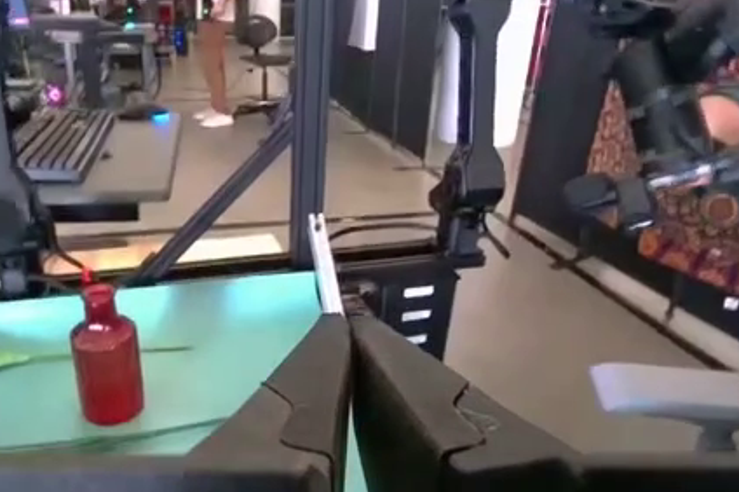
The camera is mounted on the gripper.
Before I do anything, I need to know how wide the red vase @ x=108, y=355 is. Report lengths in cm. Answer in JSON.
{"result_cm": 5.5}

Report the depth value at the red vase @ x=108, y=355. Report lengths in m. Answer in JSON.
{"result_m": 0.498}

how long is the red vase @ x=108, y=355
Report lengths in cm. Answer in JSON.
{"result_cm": 13.1}

